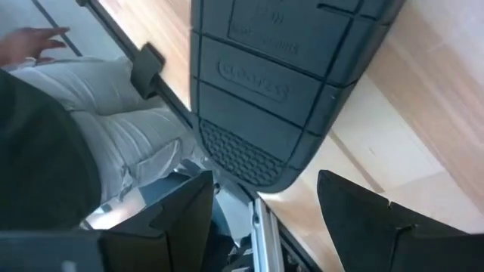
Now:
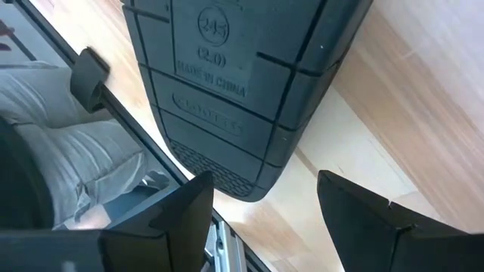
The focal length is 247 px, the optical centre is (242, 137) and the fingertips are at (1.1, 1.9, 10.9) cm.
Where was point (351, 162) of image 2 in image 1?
[381, 143]
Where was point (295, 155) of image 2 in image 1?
[329, 136]
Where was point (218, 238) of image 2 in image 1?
[255, 213]
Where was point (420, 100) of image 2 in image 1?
[450, 88]
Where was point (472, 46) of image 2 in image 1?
out of view
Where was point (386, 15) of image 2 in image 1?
[418, 11]
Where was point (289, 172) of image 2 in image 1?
[322, 152]
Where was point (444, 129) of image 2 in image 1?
[473, 115]
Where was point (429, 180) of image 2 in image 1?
[457, 161]
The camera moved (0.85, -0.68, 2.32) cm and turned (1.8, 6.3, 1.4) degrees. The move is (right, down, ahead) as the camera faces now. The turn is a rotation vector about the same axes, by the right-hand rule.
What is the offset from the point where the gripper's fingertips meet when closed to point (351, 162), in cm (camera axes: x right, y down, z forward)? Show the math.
Same point in image 1: (381, 143)
Lens distortion: small
Without the rotation = (381, 143) rotated by (-1.8, -6.3, -1.4) degrees = (348, 147)
Parallax in y = 147 - 162 = -15 px
Pixels from centre = 147 - 137 = 10 px
Depth = (focal length * move down - pixels from centre * move ahead) / parallax = (247 * (-0.68) - 10 * 2.32) / (-15) = (-167.96 - 23.2) / (-15) = -191.16 / (-15) = 12.7 cm
Right of the camera = (x - centre x) * depth / focal length = (351 - 242) * 12.7 / 247 = 5.6 cm
Down from the camera = (y - centre y) * depth / focal length = (162 - 137) * 12.7 / 247 = 1.3 cm
From the fingertips = (right, down, depth) - fingertips = (5.6, 1.3, 12.7) - (1.1, 1.9, 10.9) = (4.5, -0.6, 1.8) cm
Would the fingertips close on that exact spot? no
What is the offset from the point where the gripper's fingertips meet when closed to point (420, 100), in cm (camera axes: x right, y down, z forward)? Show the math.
Same point in image 1: (450, 88)
Lens distortion: small
Without the rotation = (450, 88) rotated by (-1.8, -6.3, -1.4) degrees = (405, 95)
Parallax in x = 405 - 420 = -15 px
Pixels from centre = 405 - 242 = 163 px
Depth = (focal length * move right - pixels from centre * move ahead) / parallax = (247 * 0.85 - 163 * 2.32) / (-15) = (209.95 - 378.16) / (-15) = -168.21 / (-15) = 11.2 cm
Right of the camera = (x - centre x) * depth / focal length = (420 - 242) * 11.2 / 247 = 8.1 cm
Down from the camera = (y - centre y) * depth / focal length = (100 - 137) * 11.2 / 247 = -1.7 cm
From the fingertips = (right, down, depth) - fingertips = (8.1, -1.7, 11.2) - (1.1, 1.9, 10.9) = (7.0, -3.6, 0.3) cm
Would the fingertips close on that exact spot? no
